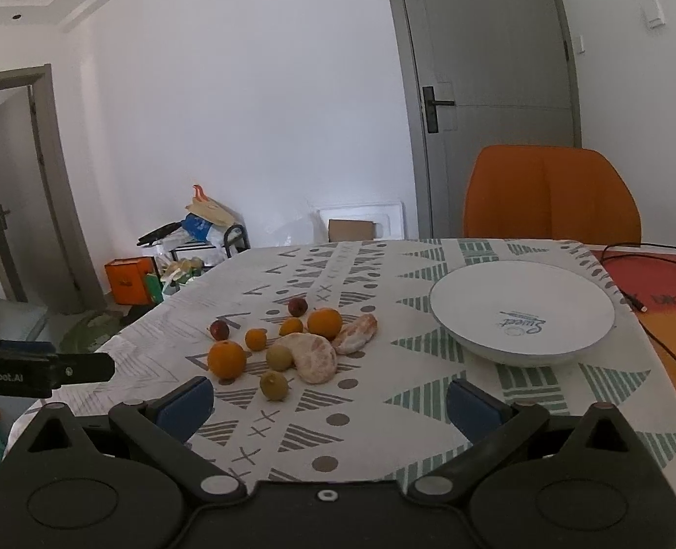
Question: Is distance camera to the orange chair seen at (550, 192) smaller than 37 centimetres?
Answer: nope

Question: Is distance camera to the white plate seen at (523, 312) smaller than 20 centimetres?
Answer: nope

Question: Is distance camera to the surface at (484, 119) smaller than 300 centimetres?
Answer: yep

